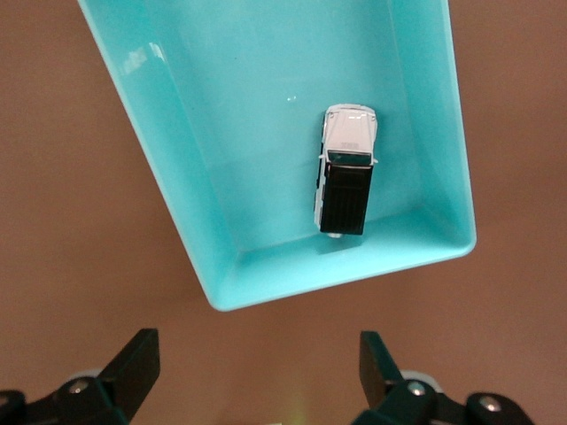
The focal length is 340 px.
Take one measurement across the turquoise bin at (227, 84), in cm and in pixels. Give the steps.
Physical size ~ 24.4 cm
Edge pixels: (146, 156), (460, 117)
Size in pixels = sqrt((460 - 146)**2 + (156 - 117)**2) = 316 px
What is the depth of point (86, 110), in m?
0.357
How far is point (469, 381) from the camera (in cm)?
46.5
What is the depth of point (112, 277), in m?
0.427
